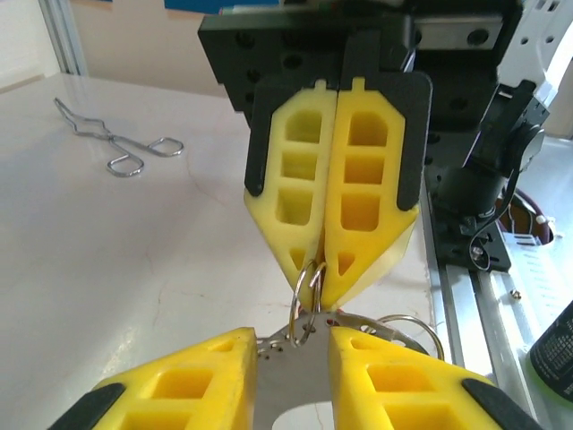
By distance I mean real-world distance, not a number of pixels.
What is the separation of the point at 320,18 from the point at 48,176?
0.427 meters

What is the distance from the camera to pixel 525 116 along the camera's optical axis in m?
0.309

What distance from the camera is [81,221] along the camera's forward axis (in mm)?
359

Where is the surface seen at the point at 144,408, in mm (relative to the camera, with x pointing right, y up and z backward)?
(-24, -33, -59)

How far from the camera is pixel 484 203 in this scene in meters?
0.373

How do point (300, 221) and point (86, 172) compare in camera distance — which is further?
point (86, 172)

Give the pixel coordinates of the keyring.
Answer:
(309,285)

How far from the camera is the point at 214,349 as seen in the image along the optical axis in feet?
0.259

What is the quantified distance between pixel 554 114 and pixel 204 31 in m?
0.703

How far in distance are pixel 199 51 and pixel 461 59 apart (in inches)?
26.76

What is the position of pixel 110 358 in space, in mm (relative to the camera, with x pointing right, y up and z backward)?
(-125, -102, -247)

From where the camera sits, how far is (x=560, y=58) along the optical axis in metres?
0.296

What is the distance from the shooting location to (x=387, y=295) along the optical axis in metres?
0.310

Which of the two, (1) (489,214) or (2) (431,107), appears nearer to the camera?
(2) (431,107)

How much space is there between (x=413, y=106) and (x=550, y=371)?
241 mm

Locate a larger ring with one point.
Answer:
[407,324]

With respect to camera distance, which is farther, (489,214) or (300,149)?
(489,214)

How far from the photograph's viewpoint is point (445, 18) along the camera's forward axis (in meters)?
0.107

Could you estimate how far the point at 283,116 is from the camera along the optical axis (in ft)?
0.341
